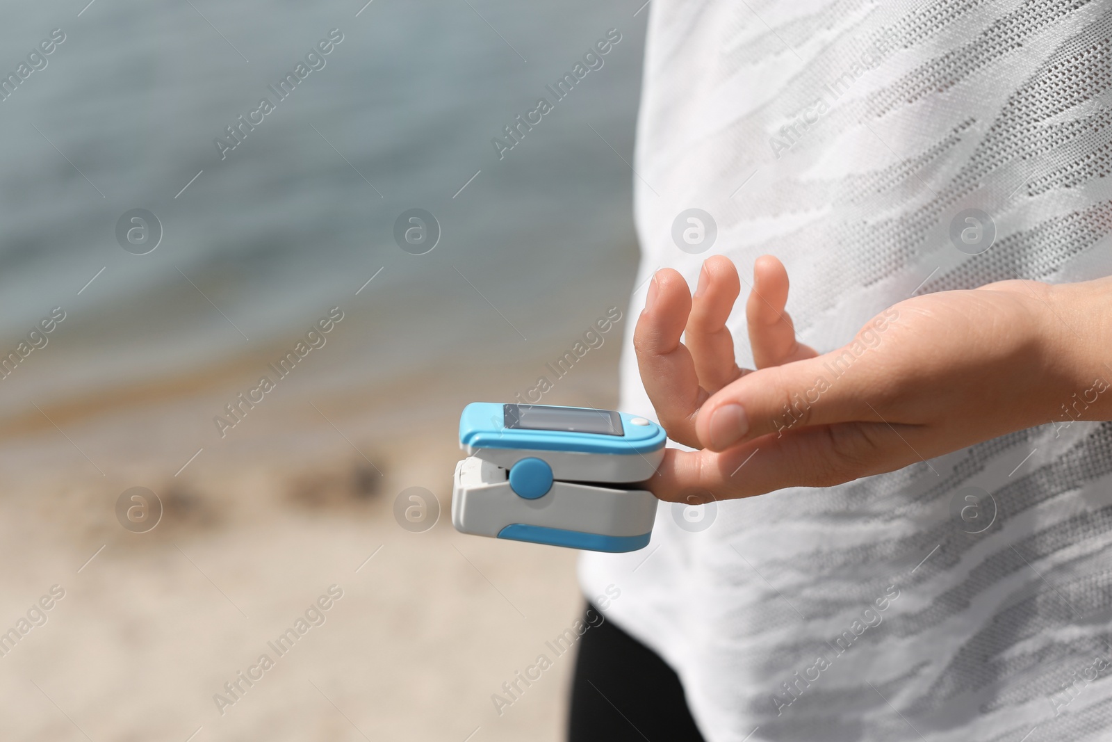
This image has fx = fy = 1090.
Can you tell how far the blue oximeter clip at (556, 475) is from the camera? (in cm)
approximately 30.0 cm
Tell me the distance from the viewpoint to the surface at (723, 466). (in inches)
approximately 11.5 in
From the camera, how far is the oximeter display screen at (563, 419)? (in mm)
approximately 308 mm
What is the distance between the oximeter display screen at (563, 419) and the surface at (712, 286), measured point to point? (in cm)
approximately 5.6 cm
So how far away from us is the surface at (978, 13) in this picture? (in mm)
approximately 290 mm
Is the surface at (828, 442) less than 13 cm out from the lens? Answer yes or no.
no
